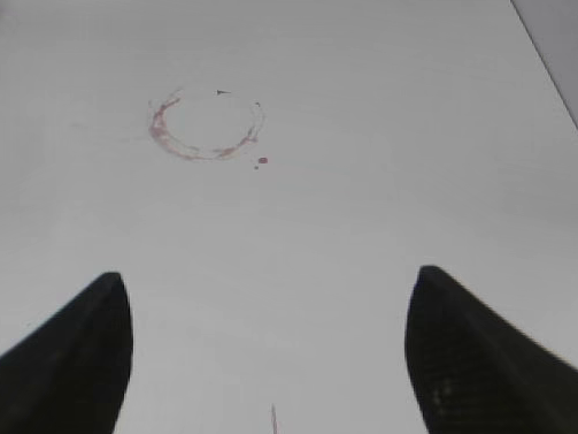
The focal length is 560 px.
The estimated depth of the surface at (18, 267) from the camera is 358mm.
The range from the camera to the surface at (362, 424) is 320mm.
Looking through the camera, the surface at (203, 82) is about 478mm away.
